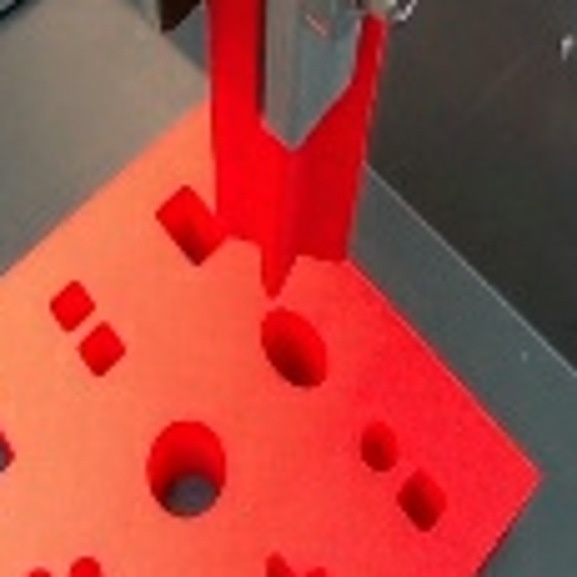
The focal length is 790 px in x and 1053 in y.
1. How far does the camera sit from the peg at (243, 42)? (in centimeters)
15.2 cm
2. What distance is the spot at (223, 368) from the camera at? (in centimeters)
37.4 cm
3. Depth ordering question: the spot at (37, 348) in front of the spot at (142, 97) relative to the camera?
yes
